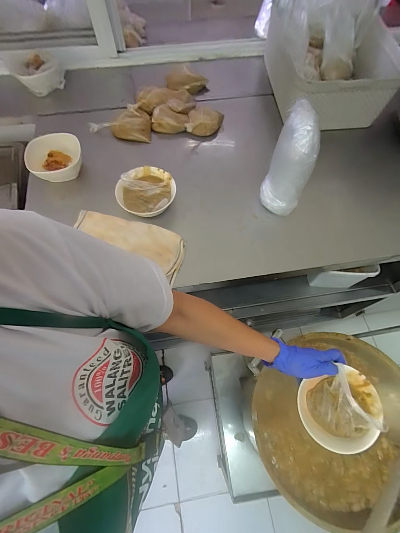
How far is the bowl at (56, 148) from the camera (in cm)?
65.7
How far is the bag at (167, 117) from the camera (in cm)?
73.2
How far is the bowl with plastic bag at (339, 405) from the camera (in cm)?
44.1
